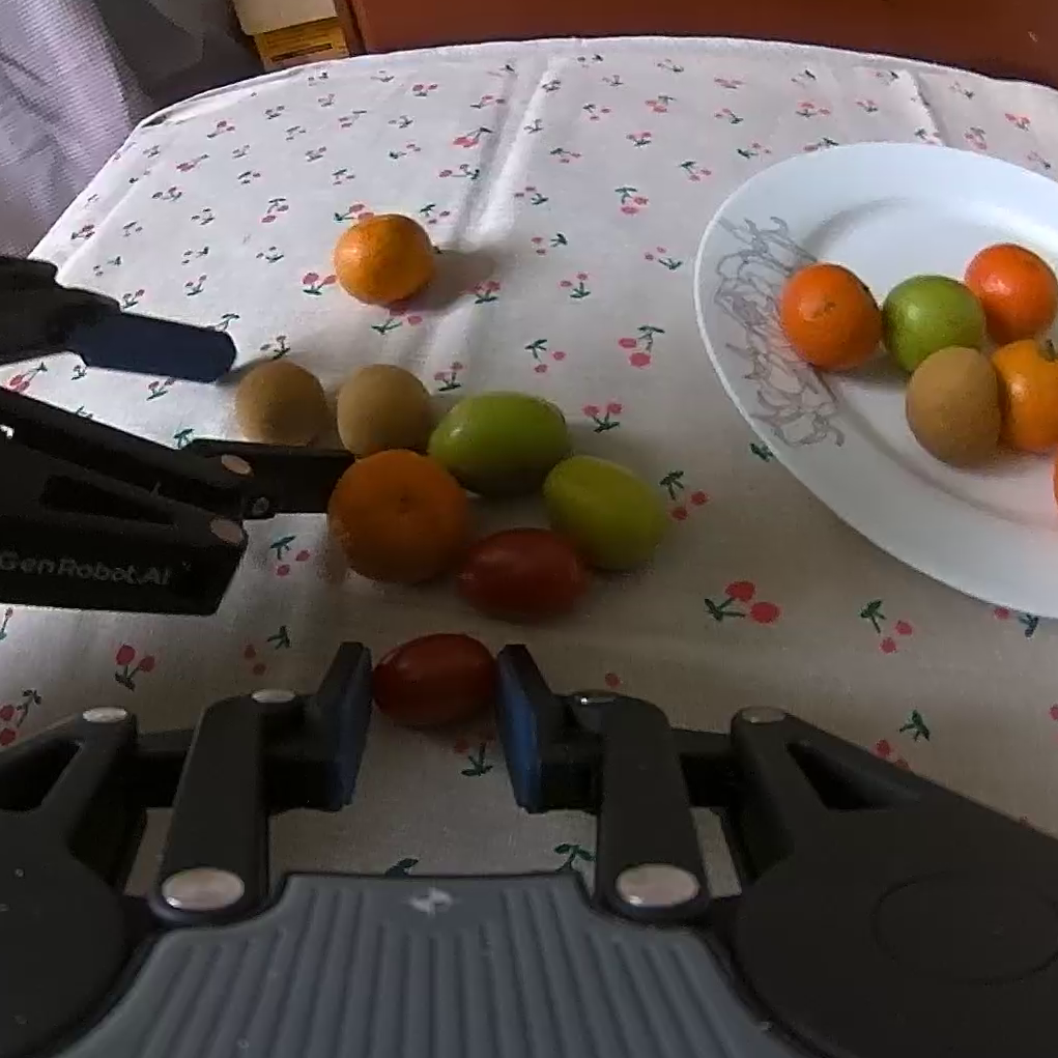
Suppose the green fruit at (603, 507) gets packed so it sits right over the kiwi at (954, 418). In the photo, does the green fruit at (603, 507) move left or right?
right
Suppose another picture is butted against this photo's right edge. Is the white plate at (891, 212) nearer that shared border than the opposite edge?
yes
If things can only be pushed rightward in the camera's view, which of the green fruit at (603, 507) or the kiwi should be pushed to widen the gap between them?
the kiwi
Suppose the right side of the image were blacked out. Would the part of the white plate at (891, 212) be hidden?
yes
